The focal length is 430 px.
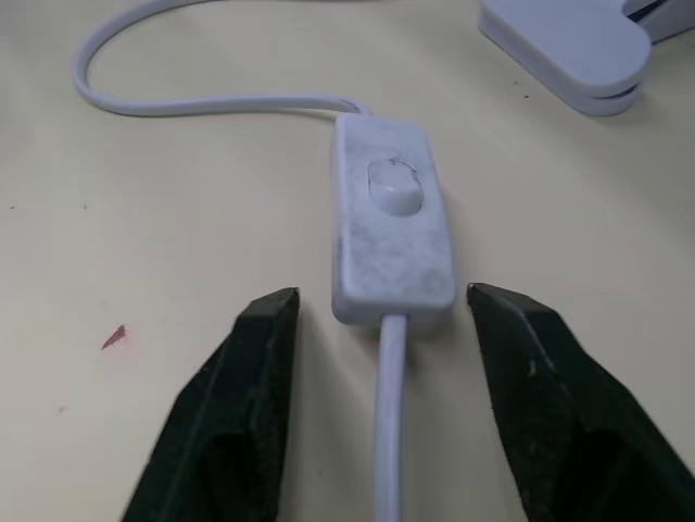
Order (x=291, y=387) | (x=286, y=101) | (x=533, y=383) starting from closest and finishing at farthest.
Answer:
(x=533, y=383) < (x=291, y=387) < (x=286, y=101)

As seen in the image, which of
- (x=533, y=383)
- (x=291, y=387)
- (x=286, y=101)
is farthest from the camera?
(x=286, y=101)

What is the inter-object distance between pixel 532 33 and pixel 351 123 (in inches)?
3.78

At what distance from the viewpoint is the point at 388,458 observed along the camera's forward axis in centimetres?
7.4

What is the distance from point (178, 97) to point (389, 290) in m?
0.113

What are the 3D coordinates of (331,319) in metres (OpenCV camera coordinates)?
(-0.002, 0.014, 0.106)

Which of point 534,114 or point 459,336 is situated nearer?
point 459,336

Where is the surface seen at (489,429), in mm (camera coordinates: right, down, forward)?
(31, 36, 91)

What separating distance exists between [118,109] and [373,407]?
0.428 feet

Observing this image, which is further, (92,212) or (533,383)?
(92,212)

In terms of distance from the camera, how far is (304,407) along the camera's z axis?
94 mm

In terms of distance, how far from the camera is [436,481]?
0.085 metres

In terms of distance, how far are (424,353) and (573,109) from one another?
11.4 cm

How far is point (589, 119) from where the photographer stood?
15.1cm

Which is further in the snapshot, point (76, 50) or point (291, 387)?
point (76, 50)

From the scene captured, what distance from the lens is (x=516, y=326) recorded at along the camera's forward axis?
7.7cm

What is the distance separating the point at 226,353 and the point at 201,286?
0.042 meters

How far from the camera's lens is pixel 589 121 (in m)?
0.151

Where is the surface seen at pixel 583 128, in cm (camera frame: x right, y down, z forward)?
(8.5, -4.6, 14.8)

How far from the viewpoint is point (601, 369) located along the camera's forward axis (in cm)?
6.7

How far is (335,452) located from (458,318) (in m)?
0.044

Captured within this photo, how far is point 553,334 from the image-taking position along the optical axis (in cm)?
7.1

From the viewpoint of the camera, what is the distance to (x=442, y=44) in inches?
6.80
